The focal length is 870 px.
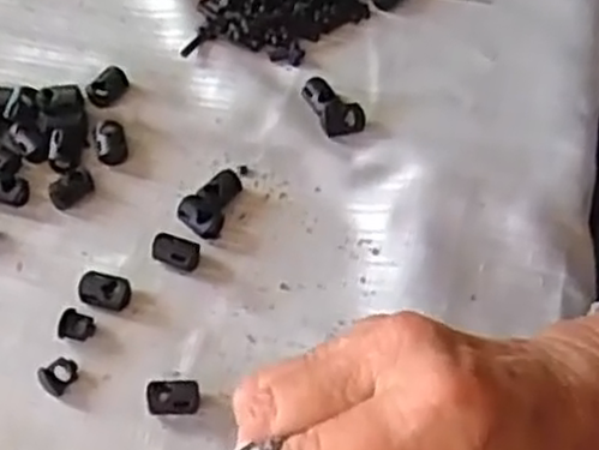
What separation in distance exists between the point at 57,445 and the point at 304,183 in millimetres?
154

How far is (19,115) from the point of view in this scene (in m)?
0.408

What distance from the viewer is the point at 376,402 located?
22.6 cm

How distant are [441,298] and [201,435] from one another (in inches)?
4.39

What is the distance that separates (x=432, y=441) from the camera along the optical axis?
0.708 ft

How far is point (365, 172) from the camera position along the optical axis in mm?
392

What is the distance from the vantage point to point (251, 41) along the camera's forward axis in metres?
0.433

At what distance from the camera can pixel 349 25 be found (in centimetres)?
43.8

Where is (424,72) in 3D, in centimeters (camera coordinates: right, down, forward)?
(6.1, -7.4, 42.1)

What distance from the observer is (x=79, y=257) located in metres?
0.376

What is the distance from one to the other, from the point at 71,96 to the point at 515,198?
0.209 metres

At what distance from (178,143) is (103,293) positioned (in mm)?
86

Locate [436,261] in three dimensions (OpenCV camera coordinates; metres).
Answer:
(0.058, 0.015, 0.367)

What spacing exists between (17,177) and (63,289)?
0.212 ft

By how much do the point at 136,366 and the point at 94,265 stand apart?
0.051m

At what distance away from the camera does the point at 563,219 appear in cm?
37.4

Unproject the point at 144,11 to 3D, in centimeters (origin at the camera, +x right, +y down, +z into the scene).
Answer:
(-8.1, -11.1, 45.2)

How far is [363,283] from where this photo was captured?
0.369 metres
